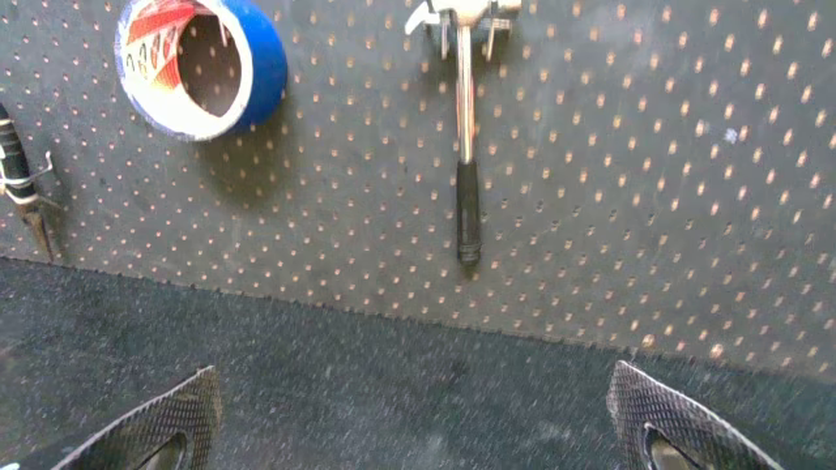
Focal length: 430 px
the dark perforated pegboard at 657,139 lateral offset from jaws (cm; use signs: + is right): +16
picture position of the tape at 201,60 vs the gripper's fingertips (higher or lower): higher
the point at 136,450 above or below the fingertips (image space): below
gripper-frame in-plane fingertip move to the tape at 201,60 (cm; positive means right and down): [-16, -4]
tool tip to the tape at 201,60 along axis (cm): 26
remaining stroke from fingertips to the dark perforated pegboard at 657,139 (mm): 208
